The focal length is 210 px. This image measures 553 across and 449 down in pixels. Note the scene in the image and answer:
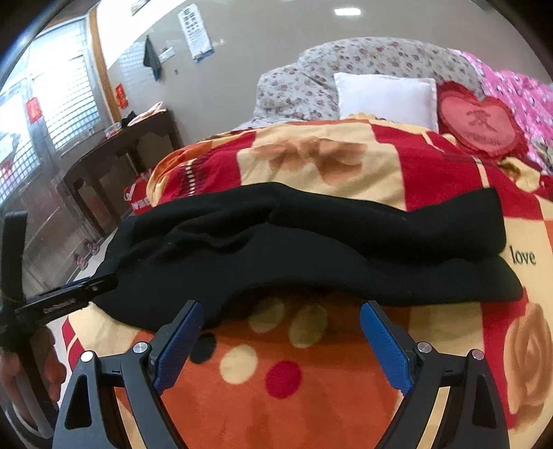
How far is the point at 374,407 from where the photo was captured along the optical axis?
0.350 ft

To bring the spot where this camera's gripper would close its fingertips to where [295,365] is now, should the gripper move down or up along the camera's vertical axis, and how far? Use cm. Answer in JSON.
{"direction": "down", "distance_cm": 5.6}

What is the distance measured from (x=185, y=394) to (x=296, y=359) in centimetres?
10.3

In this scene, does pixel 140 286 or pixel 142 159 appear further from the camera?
pixel 142 159

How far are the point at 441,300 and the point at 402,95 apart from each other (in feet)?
2.458

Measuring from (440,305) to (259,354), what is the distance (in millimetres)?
166

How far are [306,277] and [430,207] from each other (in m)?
0.179

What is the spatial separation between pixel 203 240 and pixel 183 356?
187mm

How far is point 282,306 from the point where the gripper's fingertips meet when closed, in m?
0.063

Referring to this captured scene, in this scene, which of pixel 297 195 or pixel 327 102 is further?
pixel 327 102

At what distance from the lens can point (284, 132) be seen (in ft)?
1.372

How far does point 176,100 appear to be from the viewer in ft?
4.174

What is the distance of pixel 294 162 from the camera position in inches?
11.79

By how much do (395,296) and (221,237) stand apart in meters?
0.199

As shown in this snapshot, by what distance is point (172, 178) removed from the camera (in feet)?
1.419

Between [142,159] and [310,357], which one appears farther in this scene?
[142,159]

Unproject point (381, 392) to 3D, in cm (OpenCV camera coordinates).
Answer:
(7.5, 10.6, 11.3)

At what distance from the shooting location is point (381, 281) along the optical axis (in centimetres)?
14.2

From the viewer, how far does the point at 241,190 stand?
28.5 cm

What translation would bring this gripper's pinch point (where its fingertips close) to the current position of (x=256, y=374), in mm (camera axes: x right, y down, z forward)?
(-18, 66, 17)

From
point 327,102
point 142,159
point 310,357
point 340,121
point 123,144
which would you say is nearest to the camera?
point 310,357

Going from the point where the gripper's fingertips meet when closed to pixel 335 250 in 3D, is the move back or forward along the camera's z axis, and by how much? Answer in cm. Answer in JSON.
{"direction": "forward", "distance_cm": 4.0}

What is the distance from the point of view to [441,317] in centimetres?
13.8

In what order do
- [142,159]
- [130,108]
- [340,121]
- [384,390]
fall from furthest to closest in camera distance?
[142,159] > [130,108] > [340,121] > [384,390]

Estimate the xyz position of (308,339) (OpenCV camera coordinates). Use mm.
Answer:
(25, 77, 161)

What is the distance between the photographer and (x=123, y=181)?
1790 mm

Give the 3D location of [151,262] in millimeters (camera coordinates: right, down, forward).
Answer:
(-178, 24, 263)
